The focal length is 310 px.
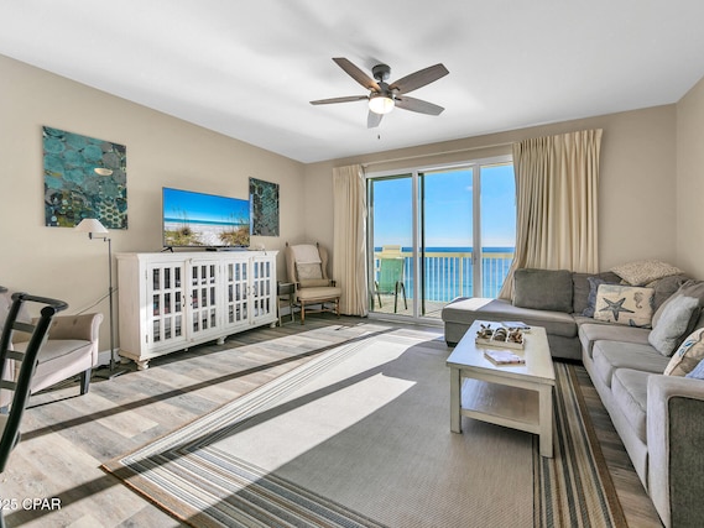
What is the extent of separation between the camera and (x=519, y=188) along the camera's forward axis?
3.72m

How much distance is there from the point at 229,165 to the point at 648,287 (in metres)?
4.82

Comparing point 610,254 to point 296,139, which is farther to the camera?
point 296,139

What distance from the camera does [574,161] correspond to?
11.2ft

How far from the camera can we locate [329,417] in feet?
6.69

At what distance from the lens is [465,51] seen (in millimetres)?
2283

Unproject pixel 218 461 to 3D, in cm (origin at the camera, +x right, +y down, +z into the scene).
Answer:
(-68, 102, 166)

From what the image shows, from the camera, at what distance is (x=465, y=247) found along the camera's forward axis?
4240mm

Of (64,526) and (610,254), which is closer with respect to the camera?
(64,526)

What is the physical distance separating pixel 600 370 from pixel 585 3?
225cm

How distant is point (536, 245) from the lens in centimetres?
363

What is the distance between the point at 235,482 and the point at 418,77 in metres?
2.67

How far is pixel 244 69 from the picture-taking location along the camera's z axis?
8.62 ft

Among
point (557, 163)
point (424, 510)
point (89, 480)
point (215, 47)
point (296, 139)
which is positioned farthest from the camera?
point (296, 139)

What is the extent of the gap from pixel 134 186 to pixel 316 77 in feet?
6.94

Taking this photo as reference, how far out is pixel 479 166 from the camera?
4073mm

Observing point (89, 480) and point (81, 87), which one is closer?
point (89, 480)

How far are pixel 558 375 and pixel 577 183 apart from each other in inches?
85.7

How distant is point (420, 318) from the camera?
14.9ft

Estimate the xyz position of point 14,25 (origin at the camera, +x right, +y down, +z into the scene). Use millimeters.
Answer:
(-2191, -1559, 2182)

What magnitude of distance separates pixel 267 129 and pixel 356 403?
3.32 metres

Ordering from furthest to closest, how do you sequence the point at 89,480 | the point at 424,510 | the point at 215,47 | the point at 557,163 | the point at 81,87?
the point at 557,163 > the point at 81,87 > the point at 215,47 > the point at 89,480 > the point at 424,510

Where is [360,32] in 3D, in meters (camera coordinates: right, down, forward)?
(0.07, -1.57, 2.13)
